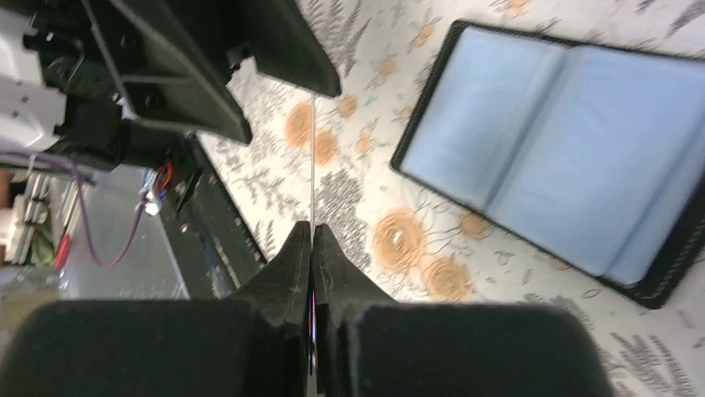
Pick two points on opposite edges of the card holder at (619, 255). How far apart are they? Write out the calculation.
Real span: about 9.8 cm
Opposite edges: (522, 236), (624, 49)
Apparent span = sqrt((624 - 522)^2 + (236 - 49)^2) = 213 px
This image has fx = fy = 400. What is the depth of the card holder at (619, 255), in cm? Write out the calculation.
Depth = focal length * real span / apparent span = 400 * 9.8 / 213 = 18.4 cm
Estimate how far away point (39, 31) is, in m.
0.28
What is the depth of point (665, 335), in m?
0.17
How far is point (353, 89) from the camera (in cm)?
31.7
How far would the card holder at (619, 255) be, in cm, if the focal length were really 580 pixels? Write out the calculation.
Depth = focal length * real span / apparent span = 580 * 9.8 / 213 = 26.7 cm
